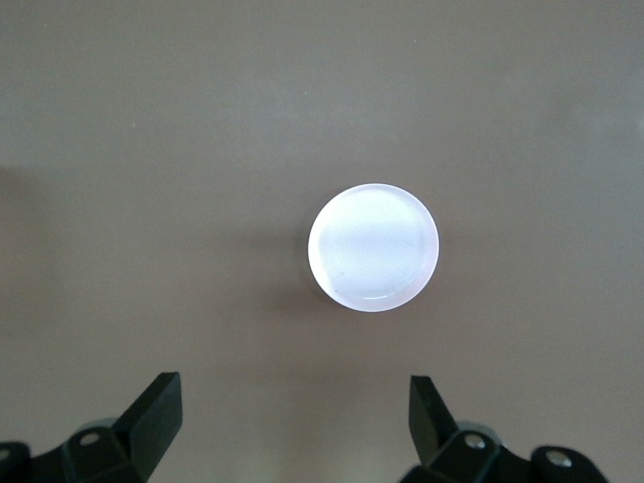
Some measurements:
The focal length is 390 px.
How far should the hand move laterally to line up with the spot located at [372, 249]? Measure in millimeters. No need to be exact.
Answer:
Roughly 84 millimetres right.
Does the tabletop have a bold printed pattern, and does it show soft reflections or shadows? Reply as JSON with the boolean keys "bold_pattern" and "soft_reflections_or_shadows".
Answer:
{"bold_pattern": false, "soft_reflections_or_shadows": true}
Could you estimate how far the spot located at [372, 249] is from the camera? Measure in millimeters. No need to be exact.
Answer:
Estimated at 564 millimetres.
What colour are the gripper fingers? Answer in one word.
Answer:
Black
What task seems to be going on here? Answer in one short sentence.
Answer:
A gripper with open fingers seems to be approaching a round dish, perhaps to pick it up or put something on it.
